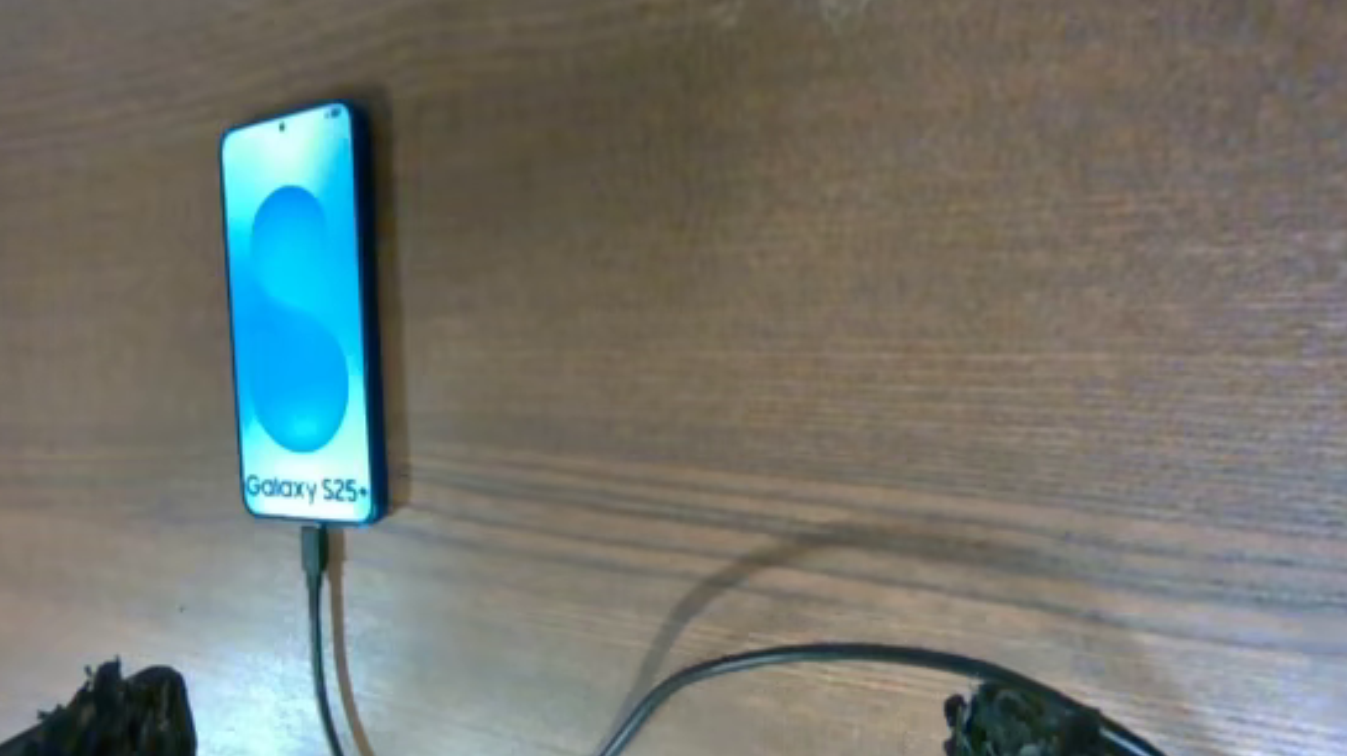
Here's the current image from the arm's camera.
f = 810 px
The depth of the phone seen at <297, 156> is 0.304m.
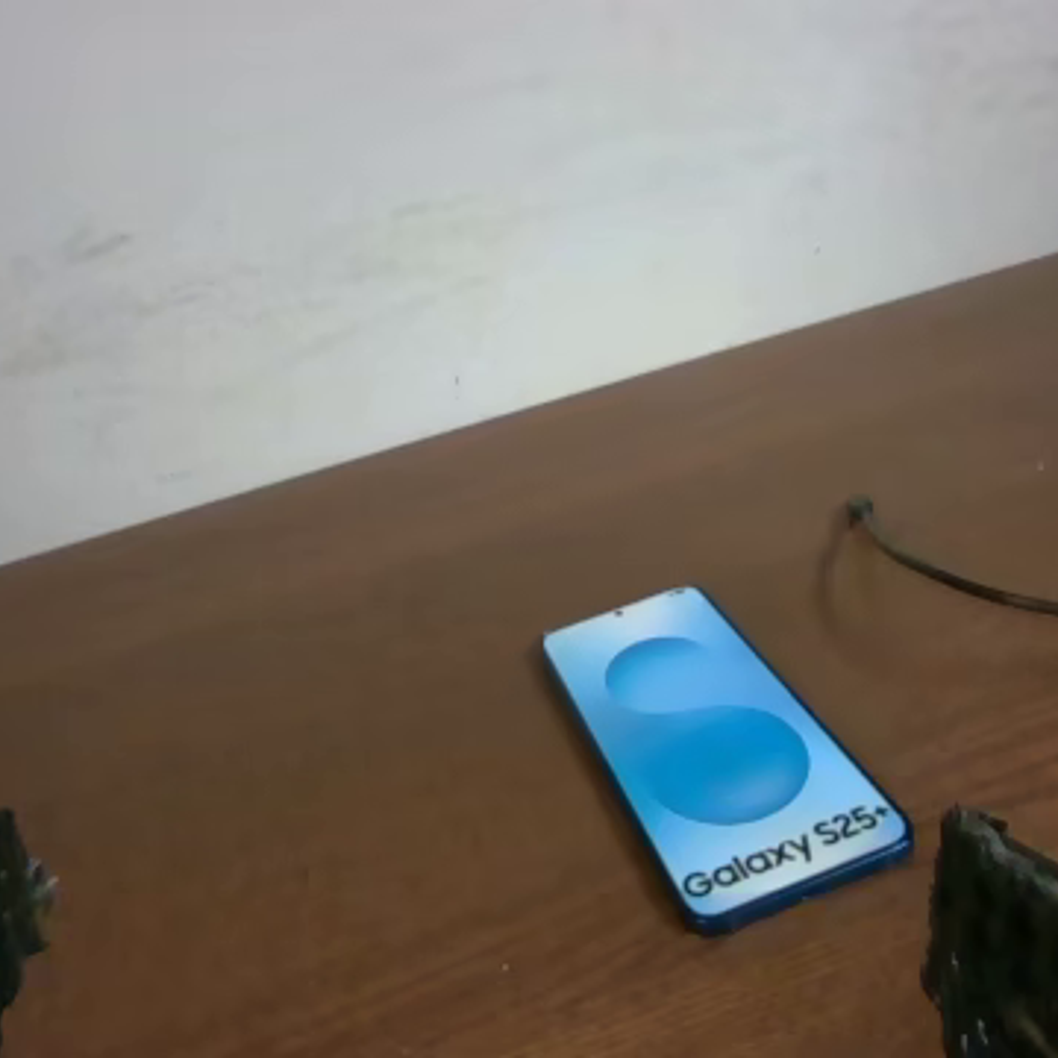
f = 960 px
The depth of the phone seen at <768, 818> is 0.301m.
